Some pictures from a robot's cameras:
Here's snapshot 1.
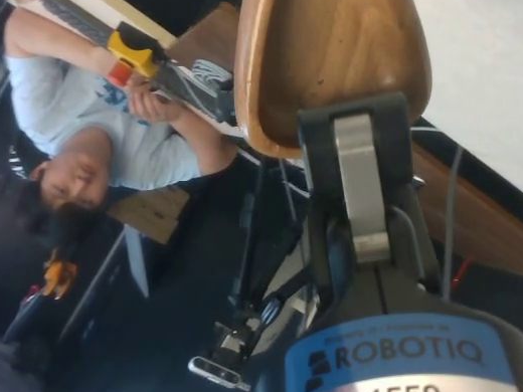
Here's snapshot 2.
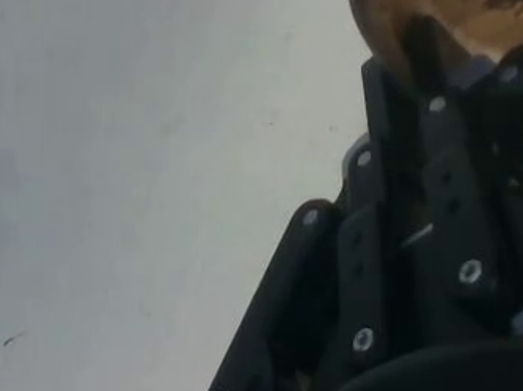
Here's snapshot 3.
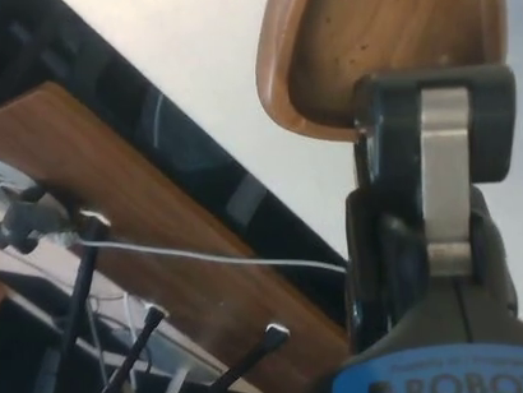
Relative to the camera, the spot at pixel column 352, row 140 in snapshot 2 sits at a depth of 0.50 metres.
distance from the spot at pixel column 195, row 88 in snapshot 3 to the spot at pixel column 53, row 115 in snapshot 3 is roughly 0.27 metres
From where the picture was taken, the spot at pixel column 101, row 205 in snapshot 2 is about 0.52 metres away.
